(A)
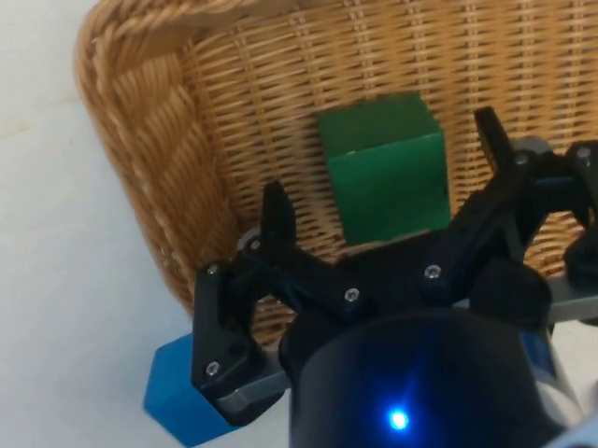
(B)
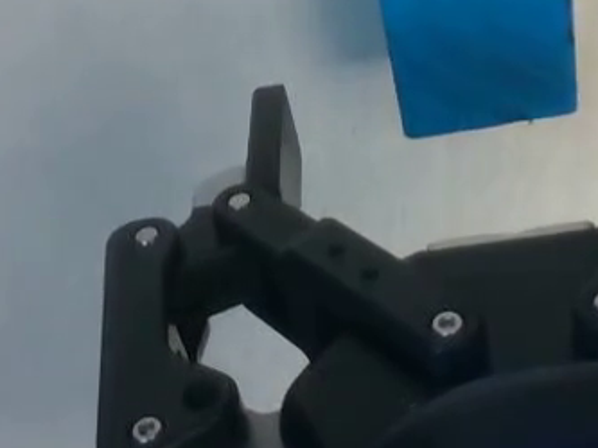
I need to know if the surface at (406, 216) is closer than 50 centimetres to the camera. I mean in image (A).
Yes.
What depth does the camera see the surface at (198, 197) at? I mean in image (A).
28.5 centimetres.
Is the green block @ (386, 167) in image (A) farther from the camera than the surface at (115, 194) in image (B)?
No.
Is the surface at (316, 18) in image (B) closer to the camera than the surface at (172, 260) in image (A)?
No.
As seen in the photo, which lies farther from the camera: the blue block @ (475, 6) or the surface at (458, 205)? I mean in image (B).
The surface at (458, 205).
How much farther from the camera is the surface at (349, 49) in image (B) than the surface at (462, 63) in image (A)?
7.0 centimetres.
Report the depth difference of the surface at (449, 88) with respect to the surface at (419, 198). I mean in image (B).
-8.5 centimetres.
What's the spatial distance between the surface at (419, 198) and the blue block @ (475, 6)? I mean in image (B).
11.1 centimetres.
